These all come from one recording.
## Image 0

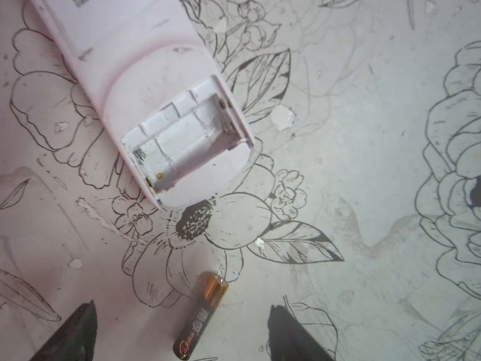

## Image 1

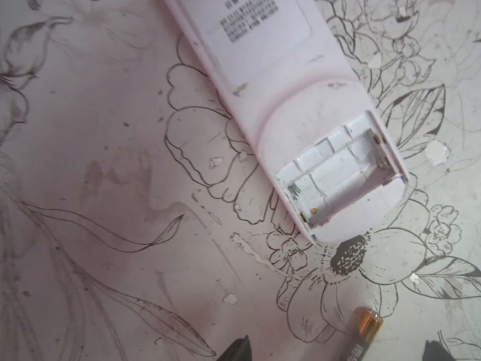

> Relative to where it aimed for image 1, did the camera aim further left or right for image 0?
right
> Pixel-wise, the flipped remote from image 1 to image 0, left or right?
left
